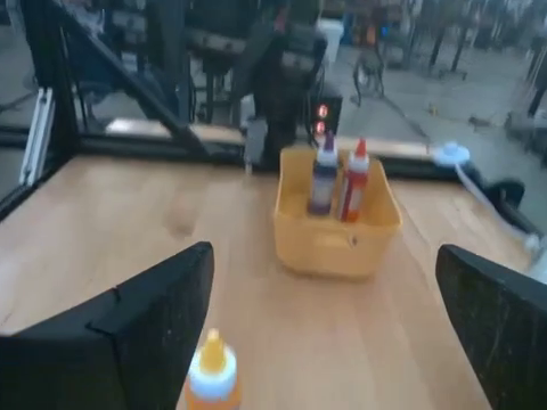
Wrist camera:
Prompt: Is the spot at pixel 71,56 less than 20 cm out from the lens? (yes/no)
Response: no

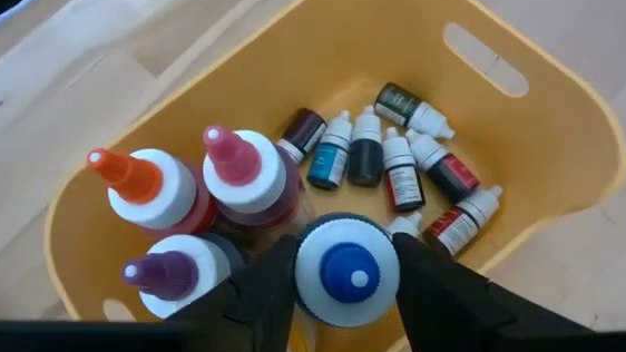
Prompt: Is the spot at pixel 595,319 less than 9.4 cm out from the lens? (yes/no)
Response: no

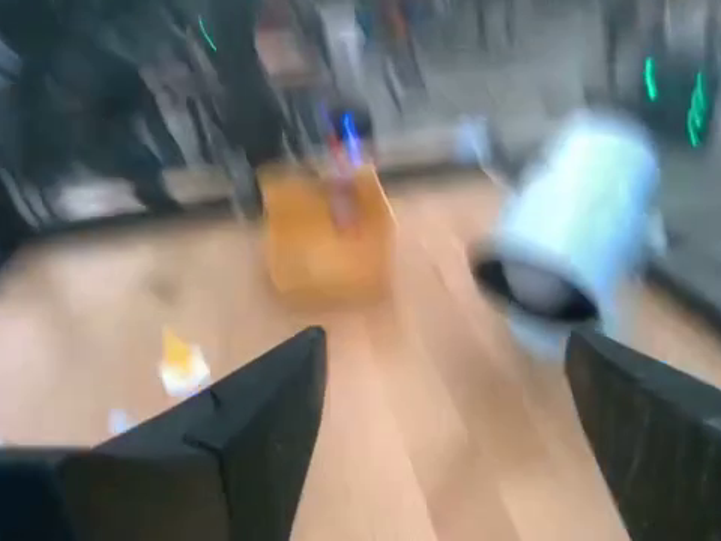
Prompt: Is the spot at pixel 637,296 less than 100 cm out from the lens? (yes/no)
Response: yes

